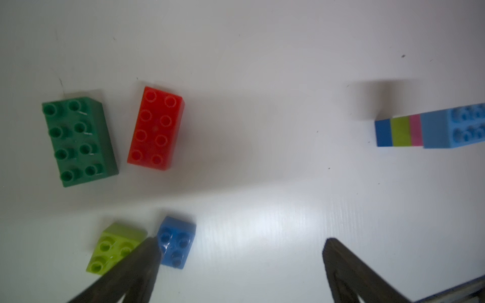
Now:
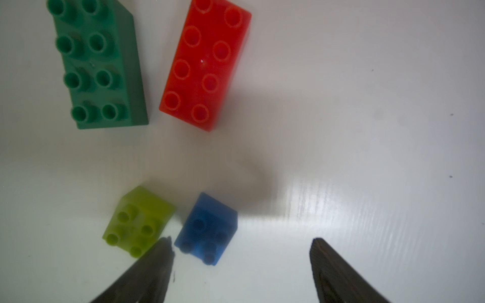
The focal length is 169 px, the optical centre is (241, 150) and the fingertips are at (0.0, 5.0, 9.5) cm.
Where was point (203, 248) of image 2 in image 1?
[171, 256]
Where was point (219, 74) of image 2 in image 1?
[166, 134]
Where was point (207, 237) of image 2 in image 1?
[173, 247]
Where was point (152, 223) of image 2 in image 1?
[128, 247]
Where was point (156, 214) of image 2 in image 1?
[131, 240]
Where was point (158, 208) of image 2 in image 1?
[132, 234]
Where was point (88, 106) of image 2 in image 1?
[73, 170]
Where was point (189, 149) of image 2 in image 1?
[152, 186]
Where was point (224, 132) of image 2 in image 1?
[176, 169]
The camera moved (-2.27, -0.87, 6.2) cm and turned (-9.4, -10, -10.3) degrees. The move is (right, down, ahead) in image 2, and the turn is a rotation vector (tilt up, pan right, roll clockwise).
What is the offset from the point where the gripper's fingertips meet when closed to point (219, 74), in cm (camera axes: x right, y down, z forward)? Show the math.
Match in image 1: (166, 134)
Lens distortion: small, but non-square pixels can throw off triangulation
Estimated depth ≈ 9.6 cm
Right of the camera ≈ -1.2 cm
Down from the camera ≈ -4.0 cm
From the fingertips = (right, down, depth) − fingertips = (-1.2, -4.0, 9.6) − (0.0, 5.0, 9.5) = (-1.2, -9.0, 0.1) cm
Between the fingers? no
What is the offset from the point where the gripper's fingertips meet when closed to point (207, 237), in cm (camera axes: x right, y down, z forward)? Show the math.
Match in image 1: (173, 247)
Lens distortion: small, but non-square pixels can throw off triangulation
Estimated depth ≈ 10.7 cm
Right of the camera ≈ -2.2 cm
Down from the camera ≈ 5.2 cm
From the fingertips = (right, down, depth) − fingertips = (-2.2, 5.2, 10.7) − (0.0, 5.0, 9.5) = (-2.2, 0.2, 1.2) cm
Between the fingers? maybe
